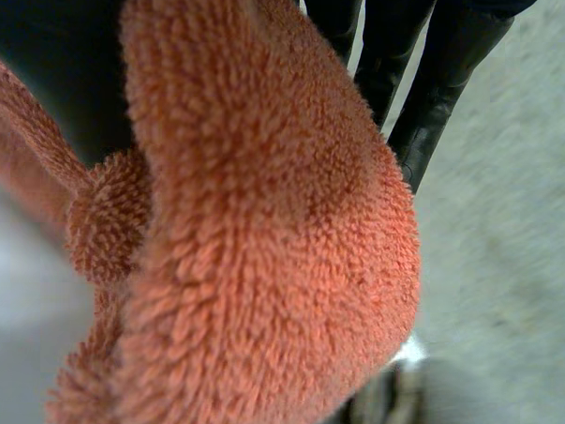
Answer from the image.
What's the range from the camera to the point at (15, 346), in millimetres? 132 mm
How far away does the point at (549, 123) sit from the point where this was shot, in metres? 0.468 m
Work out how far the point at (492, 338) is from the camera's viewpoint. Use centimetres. 49.0 cm
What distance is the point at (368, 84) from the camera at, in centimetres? 12.7 cm
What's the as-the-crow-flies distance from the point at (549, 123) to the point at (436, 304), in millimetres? 278 mm
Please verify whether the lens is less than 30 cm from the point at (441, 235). no
